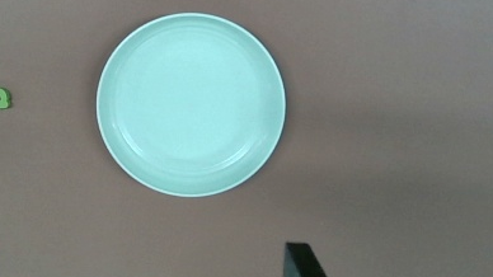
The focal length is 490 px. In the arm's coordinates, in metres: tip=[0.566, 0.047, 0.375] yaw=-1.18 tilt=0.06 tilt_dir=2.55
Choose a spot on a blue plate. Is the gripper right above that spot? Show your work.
Blue plate: pixel (191, 94)
Where the gripper would land: (180, 78)
Error right in the picture ≈ 0.012 m
Error up in the picture ≈ -0.018 m
Picture right, in the arm's axes = (cos(yaw), sin(yaw)) = (cos(-1.18), sin(-1.18)) = (0.381, -0.925)
Picture up, in the arm's axes = (-sin(yaw), cos(yaw)) = (0.925, 0.381)
Move = error right * picture right + error up * picture up = 0.012 * (0.381, -0.925) + (-0.018) * (0.925, 0.381) = (-0.012, -0.018) m
Target = tip + move = (0.566, 0.047) + (-0.012, -0.018) = (0.554, 0.029) m
Distance to move = sqrt((-0.012)^2 + (-0.018)^2) = 0.022 m
Lined up (within 0.02 m)? 0.022 >= 0.02, so no
